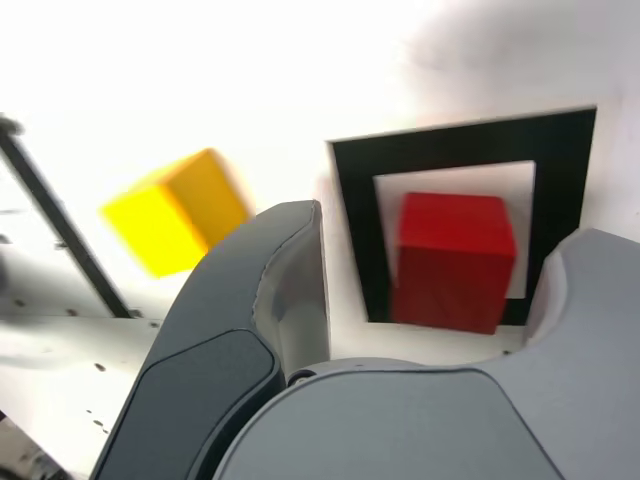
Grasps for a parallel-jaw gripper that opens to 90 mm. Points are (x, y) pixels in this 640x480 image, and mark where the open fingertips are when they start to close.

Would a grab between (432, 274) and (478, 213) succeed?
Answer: No

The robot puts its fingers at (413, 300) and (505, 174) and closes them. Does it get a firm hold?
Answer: Yes

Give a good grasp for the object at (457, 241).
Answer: [[376, 241], [527, 252]]

